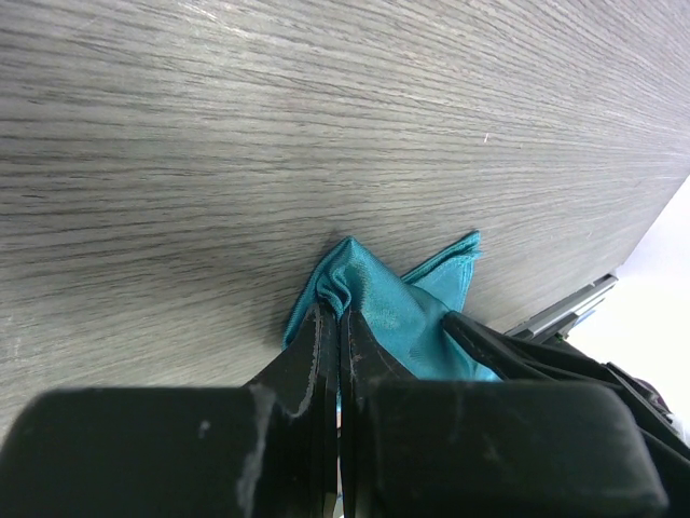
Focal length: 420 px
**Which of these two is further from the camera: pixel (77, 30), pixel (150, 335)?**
pixel (150, 335)

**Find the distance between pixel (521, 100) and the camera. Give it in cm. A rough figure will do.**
17

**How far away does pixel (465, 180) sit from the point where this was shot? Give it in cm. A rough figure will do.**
18

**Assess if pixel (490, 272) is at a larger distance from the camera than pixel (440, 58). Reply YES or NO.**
YES.

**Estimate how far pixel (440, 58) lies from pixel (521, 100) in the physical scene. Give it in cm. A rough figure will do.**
6

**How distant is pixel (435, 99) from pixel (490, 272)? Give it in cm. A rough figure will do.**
16

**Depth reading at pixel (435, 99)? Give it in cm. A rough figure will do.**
14

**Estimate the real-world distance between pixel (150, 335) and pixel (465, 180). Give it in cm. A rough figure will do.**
13

